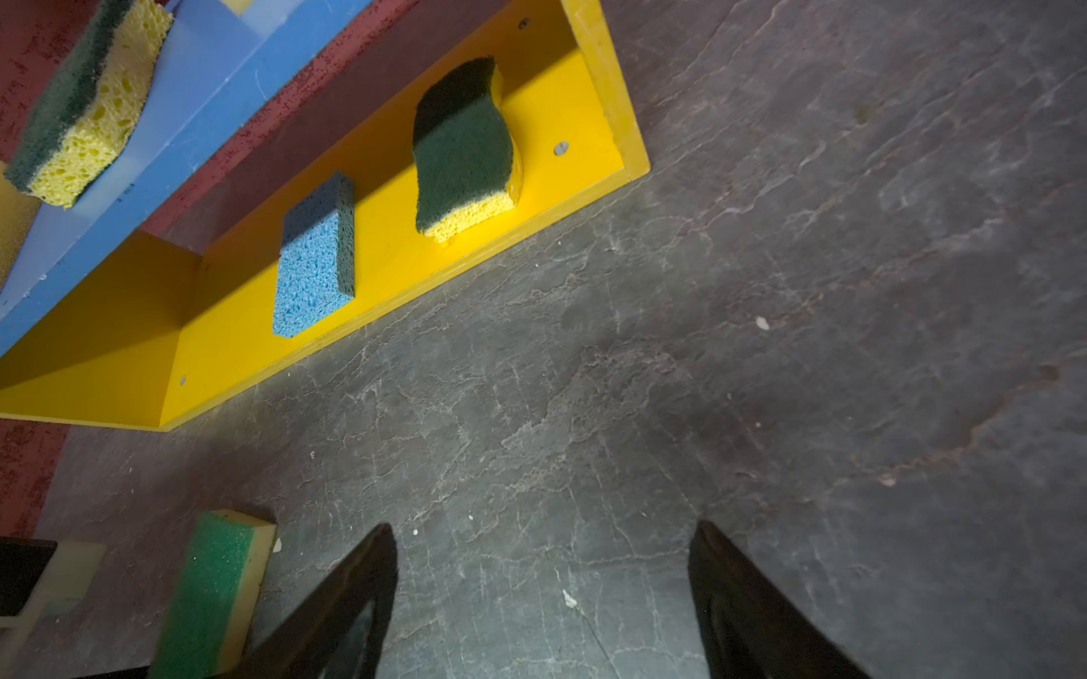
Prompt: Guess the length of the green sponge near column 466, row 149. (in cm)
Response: roughly 11.2 centimeters

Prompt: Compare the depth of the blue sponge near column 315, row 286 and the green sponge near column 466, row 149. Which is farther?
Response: the blue sponge

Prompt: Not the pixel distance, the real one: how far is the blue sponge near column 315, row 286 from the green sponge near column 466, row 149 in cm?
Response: roughly 15.5 centimeters

